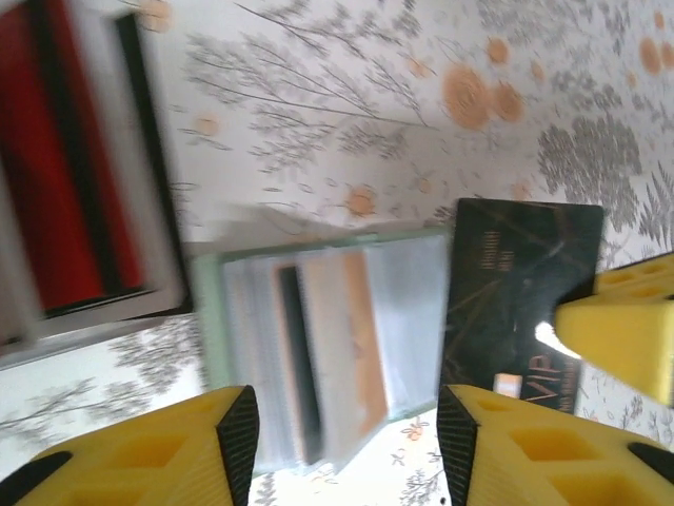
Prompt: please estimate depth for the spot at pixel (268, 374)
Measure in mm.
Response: The camera is 178 mm from the spot at pixel (268, 374).

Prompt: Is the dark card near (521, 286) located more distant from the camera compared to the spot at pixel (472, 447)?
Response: yes

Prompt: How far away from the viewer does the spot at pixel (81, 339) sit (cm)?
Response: Somewhere near 16.4 cm.

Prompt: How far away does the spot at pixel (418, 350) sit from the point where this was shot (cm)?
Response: 24.4 cm from the camera.

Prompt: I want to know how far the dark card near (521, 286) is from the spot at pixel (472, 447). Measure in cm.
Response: Roughly 9.8 cm.

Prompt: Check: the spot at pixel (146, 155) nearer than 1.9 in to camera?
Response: no

